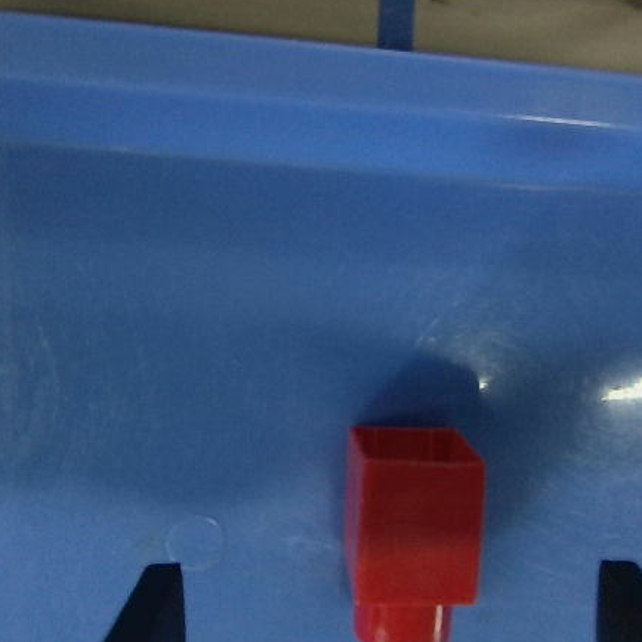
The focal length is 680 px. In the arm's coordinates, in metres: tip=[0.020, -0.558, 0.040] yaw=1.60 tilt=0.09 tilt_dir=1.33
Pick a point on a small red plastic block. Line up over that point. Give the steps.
Small red plastic block: pixel (414, 537)
Spot straight below the gripper: (387, 553)
Error right in the image ≈ 0.007 m
Error up in the image ≈ 0.004 m
Image right, in the arm's axes = (cos(yaw), sin(yaw)) = (cos(1.60), sin(1.60)) = (-0.029, 1.000)
Image up, in the arm's axes = (-sin(yaw), cos(yaw)) = (-1.000, -0.029)
Move = error right × image right + error up × image up = 0.007 × (-0.029, 1.000) + 0.004 × (-1.000, -0.029) = (-0.004, 0.007) m
Target = tip + move = (0.020, -0.558) + (-0.004, 0.007) = (0.016, -0.551) m
Distance to move = √((-0.004)² + 0.007²) = 0.008 m
Already lined up (within 0.02 m)? 0.008 < 0.02, so yes
